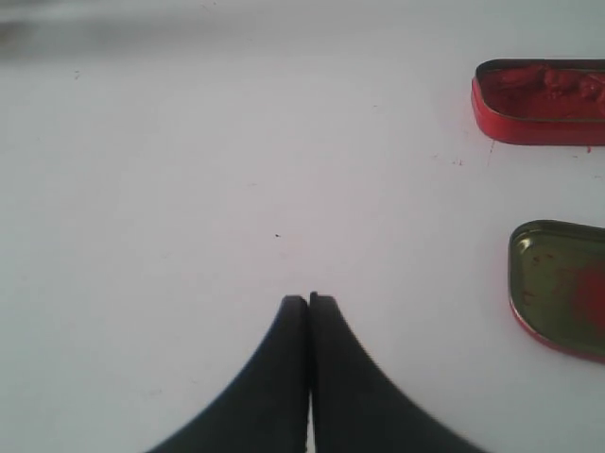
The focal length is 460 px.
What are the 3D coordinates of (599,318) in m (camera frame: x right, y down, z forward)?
(0.153, 0.058, 0.241)

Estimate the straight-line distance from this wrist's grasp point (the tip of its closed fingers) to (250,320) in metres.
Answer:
0.136

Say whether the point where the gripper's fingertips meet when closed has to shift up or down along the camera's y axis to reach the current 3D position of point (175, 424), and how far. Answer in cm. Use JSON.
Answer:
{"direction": "down", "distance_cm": 6.8}

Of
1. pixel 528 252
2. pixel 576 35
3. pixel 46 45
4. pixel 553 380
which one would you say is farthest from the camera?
pixel 46 45

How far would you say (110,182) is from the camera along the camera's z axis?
33.2 centimetres

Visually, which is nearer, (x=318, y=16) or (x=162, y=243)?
(x=162, y=243)

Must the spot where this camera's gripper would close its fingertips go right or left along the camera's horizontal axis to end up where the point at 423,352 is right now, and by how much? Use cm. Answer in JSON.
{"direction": "right", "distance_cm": 6.0}

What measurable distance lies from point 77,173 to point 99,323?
0.133 m

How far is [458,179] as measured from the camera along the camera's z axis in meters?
0.317

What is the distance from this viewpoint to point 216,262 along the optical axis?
27.7 cm

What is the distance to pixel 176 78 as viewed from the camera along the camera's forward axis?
0.426m

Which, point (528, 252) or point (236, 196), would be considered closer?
point (528, 252)

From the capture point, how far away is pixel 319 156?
0.343 meters

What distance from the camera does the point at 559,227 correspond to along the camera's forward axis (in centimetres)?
28.0

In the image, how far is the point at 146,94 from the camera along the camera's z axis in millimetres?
409

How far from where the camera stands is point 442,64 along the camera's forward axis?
1.384ft

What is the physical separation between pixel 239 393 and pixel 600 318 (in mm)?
235

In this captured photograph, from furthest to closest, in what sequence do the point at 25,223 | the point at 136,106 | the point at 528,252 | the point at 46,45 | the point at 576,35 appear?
the point at 46,45 → the point at 576,35 → the point at 136,106 → the point at 25,223 → the point at 528,252

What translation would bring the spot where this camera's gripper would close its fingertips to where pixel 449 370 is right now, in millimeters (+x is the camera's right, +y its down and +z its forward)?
(70, 48, 107)

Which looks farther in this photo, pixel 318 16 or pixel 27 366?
pixel 318 16

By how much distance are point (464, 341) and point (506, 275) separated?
51 mm

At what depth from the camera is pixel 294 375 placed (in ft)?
0.263

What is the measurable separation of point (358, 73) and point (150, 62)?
199 mm

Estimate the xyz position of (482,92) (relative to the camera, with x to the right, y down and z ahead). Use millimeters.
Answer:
(138, -86, 357)

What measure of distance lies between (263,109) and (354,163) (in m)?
0.101

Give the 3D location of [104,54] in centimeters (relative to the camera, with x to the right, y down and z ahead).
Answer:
(-19.4, -15.0, 46.4)

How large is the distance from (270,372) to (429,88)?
36.0cm
